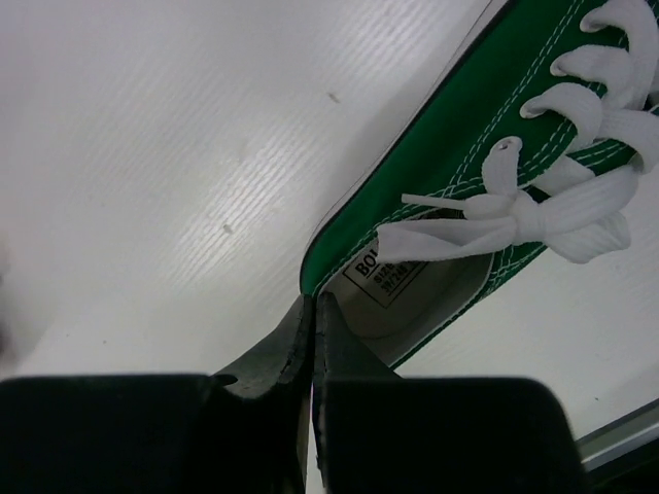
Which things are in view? A shoe with laces, a pair of dark gripper jaws, a pale surface and a metallic-looking strip in the corner.
depth from camera for the green sneaker at column 453, row 153 about 0.160 metres
Of the spot at column 546, row 367 and the spot at column 54, row 364, which lies nearer to the camera? the spot at column 546, row 367
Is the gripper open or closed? Closed, or nearly so
How far does the camera sit from the spot at column 280, row 84? about 0.191 metres
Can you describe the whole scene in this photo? A green canvas shoe with white laces tied in a bow lies on a pale, slightly marked surface. The dark jaws of a gripper reach in from the bottom edge and meet at the heel of the shoe. A printed label is partly visible inside the shoe, and a metallic-looking strip runs across the lower right corner.
